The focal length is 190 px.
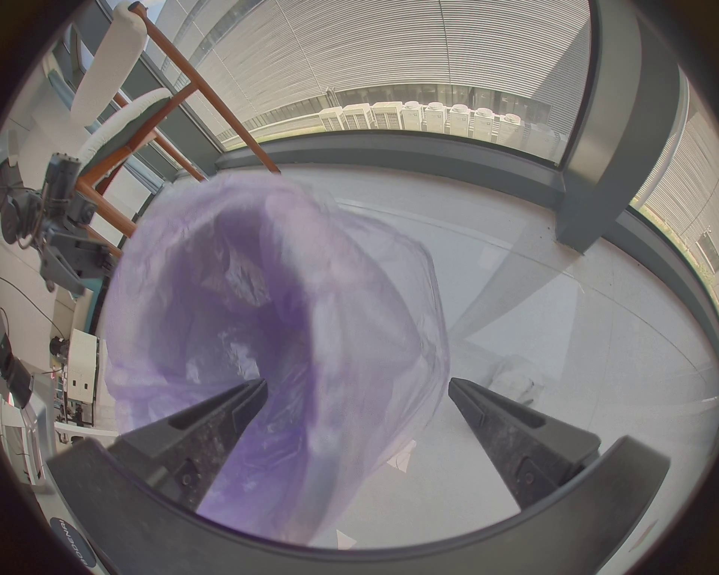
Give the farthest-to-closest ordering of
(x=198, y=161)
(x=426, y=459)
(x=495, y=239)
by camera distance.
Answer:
1. (x=198, y=161)
2. (x=495, y=239)
3. (x=426, y=459)

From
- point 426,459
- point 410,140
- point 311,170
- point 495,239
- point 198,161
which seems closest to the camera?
point 426,459

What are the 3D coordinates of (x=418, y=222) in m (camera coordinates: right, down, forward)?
(0.112, -0.122, 0.342)

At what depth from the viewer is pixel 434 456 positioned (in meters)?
0.201

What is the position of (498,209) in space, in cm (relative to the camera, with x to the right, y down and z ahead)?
(26.5, -14.7, 30.1)

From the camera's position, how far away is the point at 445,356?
251mm

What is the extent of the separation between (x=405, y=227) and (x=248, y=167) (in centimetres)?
78.1

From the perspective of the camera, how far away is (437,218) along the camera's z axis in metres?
0.333

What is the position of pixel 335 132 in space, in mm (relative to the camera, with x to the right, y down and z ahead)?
(-66, -455, 474)

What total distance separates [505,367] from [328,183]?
1.746 ft

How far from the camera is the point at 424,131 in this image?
14.31 inches

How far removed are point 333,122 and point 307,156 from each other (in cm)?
12.6

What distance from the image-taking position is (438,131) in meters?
0.347

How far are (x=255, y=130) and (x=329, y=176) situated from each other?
47.9cm

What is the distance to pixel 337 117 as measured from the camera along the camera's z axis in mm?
431

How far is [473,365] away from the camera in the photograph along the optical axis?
23.3cm

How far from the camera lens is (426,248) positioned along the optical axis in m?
0.318

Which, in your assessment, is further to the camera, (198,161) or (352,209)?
(198,161)

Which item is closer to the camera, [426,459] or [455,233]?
[426,459]

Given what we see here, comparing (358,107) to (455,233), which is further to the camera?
(358,107)

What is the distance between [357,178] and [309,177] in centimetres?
16.0

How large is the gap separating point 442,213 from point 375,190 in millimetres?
160

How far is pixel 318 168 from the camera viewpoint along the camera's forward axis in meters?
0.507
